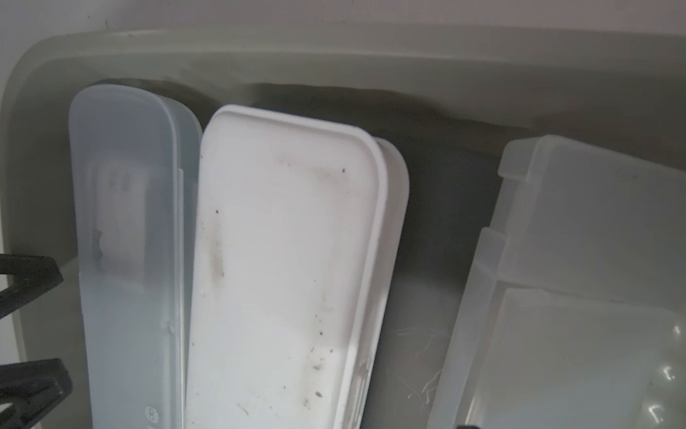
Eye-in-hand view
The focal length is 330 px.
**Question:** Say how far point (106, 398) is from point (169, 384). Report lengths in inches. Just the number.
**Answer:** 2.1

**Question:** 5.9 inches — is point (106, 398) closer than that to the camera? (Y/N)
**Answer:** N.

**Question:** What is the depth value of point (182, 143)? Report lengths in inches. Just the number.
**Answer:** 6.4

**Question:** Does point (350, 412) lie beyond 2.3 inches of the camera? (Y/N)
**Answer:** Y.

**Question:** What's the depth to point (160, 363)? Report lengths in inches. Just the number.
**Answer:** 6.9

**Question:** nearer the camera? point (169, 384) or point (314, 150)
**Answer:** point (314, 150)

**Question:** Point (376, 273) is how far from the camera? Report lengths in inches. Just the number.
**Answer:** 4.6

